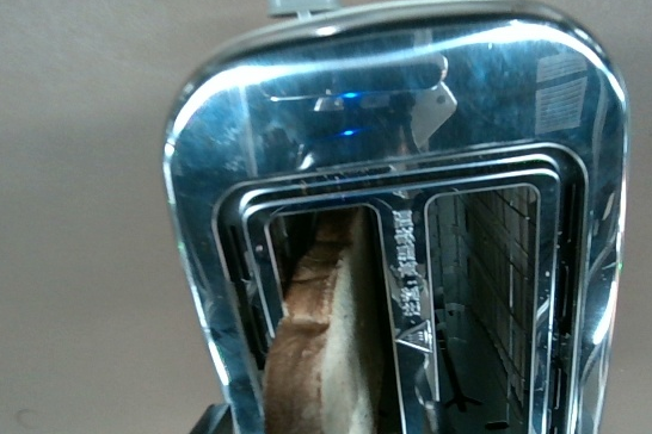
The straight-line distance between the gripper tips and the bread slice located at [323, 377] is 3.6 centimeters.
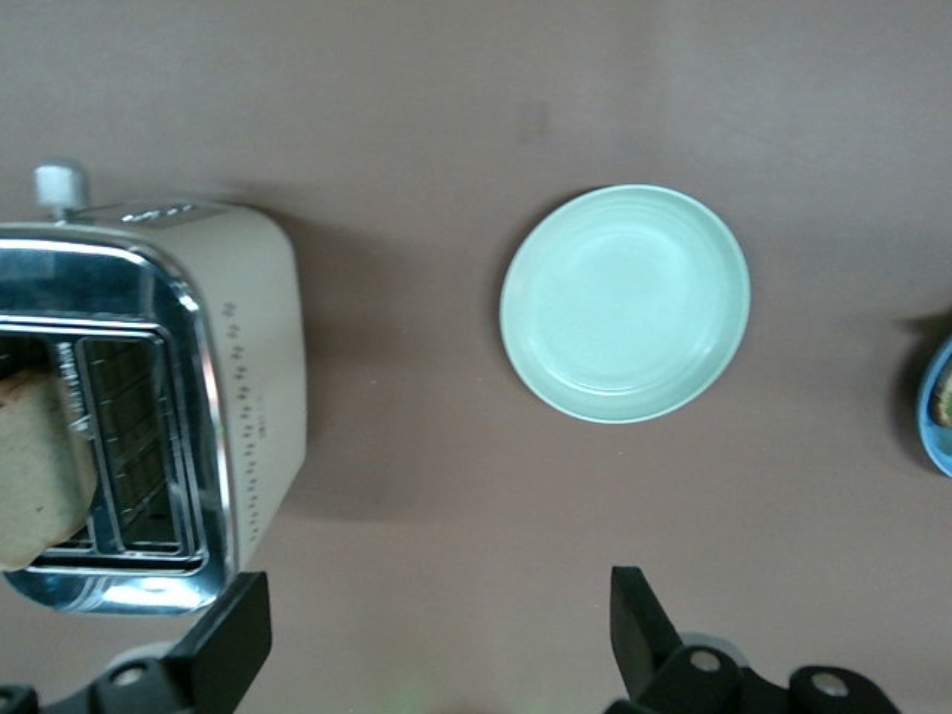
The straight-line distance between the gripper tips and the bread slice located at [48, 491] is 29.2 centimeters.
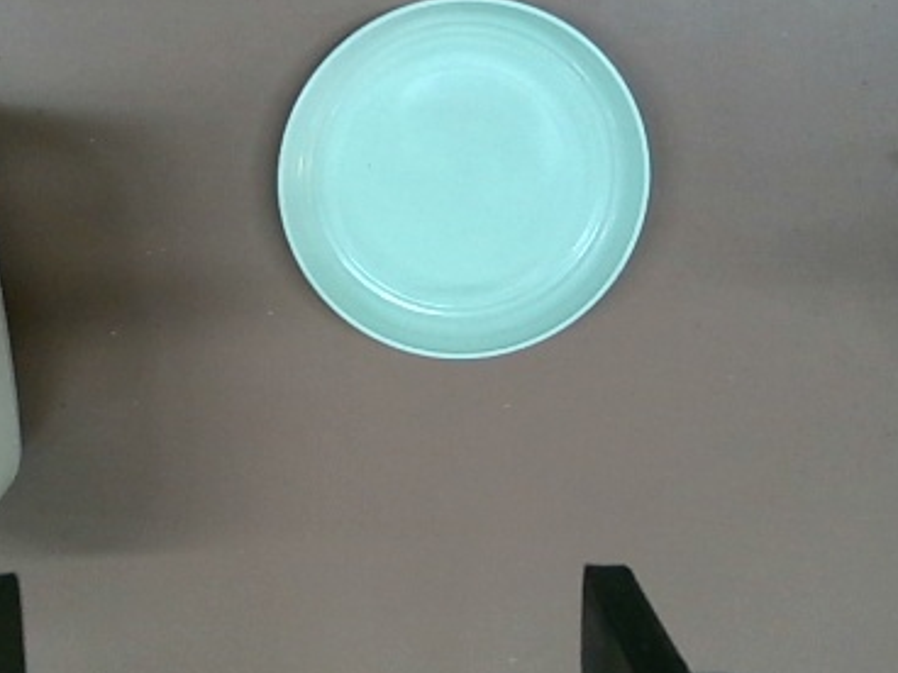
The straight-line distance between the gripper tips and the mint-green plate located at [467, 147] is 37.5 centimeters.
